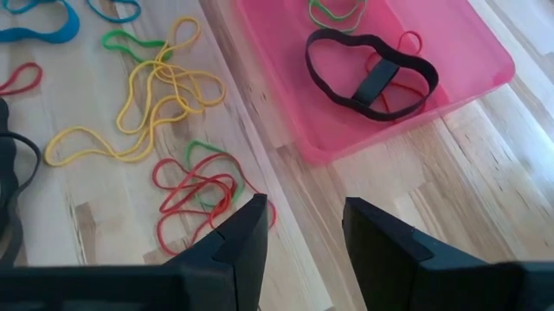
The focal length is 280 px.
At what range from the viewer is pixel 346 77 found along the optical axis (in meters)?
0.289

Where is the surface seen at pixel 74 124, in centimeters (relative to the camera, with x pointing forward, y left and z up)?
(26.6, 19.9, 3.0)

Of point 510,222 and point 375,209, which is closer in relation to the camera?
point 375,209

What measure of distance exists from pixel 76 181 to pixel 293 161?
19.7cm

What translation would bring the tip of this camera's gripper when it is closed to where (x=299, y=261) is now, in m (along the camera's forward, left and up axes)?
(0.127, -0.003, -0.070)

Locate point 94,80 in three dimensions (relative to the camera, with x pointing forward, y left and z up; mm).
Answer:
(281, 190, 76)

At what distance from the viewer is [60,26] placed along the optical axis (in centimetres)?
29.9

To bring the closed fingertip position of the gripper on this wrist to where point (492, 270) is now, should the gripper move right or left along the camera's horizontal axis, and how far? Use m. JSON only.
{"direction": "right", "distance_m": 0.020}

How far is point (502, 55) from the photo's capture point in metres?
0.292

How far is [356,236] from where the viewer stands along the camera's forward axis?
0.090 meters

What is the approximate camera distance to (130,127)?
26.8 cm

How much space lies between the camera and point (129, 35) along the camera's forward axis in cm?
29.8

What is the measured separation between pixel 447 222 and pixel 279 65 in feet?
0.719

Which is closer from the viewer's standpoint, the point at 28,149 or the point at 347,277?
the point at 347,277

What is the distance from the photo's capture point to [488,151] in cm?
27.0

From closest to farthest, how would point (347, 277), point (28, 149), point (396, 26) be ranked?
point (347, 277) < point (28, 149) < point (396, 26)

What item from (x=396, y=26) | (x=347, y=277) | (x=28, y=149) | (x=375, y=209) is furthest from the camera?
(x=396, y=26)

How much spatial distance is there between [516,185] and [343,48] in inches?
8.39

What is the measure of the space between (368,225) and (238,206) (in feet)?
0.593

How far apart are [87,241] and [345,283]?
220 millimetres

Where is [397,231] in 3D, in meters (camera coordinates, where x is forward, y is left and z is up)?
(0.074, -0.030, -0.020)

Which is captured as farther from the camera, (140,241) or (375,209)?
(140,241)

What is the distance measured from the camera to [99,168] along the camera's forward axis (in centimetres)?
25.5

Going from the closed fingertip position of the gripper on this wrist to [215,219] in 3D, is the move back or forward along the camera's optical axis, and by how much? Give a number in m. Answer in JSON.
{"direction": "forward", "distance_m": 0.135}

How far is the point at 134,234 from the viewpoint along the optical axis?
23.9 centimetres

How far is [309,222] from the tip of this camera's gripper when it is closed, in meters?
0.143

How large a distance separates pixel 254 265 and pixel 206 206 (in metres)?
0.178
